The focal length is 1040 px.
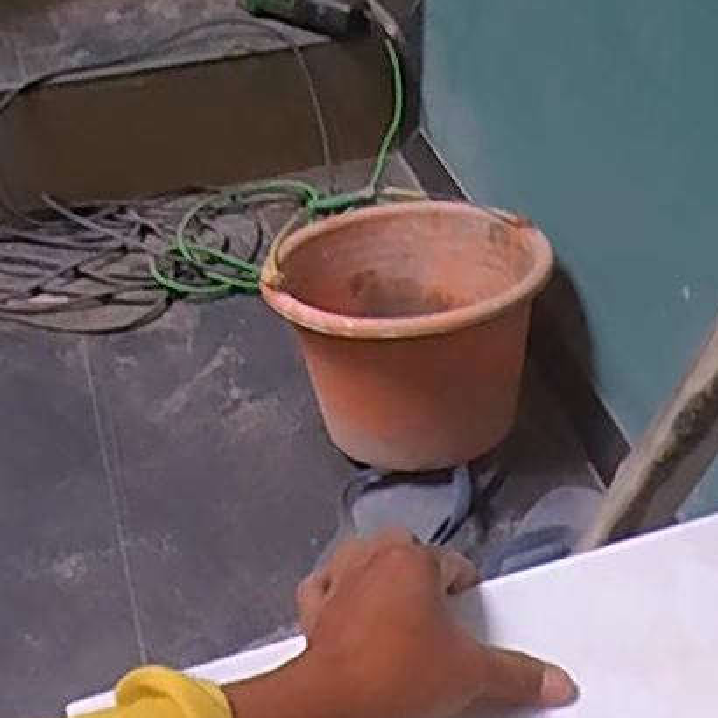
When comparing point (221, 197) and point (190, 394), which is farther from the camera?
point (221, 197)

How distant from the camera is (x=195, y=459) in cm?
108.3

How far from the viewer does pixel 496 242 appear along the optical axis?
3.524 ft

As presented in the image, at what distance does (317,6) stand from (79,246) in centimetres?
45.3

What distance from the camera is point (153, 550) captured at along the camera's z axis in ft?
3.228

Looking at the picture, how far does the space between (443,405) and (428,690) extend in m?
0.507

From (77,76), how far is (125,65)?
0.201 ft

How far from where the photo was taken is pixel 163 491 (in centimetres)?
105.4

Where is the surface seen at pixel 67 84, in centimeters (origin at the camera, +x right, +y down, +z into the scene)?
(-36.7, -34.5, 130.9)

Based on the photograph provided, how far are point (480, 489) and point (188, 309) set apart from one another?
0.456m

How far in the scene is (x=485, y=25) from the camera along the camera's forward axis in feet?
3.843

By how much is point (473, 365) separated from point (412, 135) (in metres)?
0.587

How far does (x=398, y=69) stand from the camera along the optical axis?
141.1 cm

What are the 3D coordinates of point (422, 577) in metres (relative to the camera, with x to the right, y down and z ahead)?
(0.030, 0.103, 0.492)

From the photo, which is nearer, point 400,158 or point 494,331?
point 494,331

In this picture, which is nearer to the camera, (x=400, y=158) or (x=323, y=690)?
(x=323, y=690)

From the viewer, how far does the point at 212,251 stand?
1.355 m

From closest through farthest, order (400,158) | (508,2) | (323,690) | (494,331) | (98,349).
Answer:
(323,690), (494,331), (508,2), (98,349), (400,158)

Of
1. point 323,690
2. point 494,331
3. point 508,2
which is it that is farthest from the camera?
point 508,2

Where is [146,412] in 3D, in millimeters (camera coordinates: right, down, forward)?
(-231, 58, 1133)

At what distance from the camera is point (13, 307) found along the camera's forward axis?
1275mm

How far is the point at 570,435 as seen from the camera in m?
1.046

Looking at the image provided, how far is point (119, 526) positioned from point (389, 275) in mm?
386
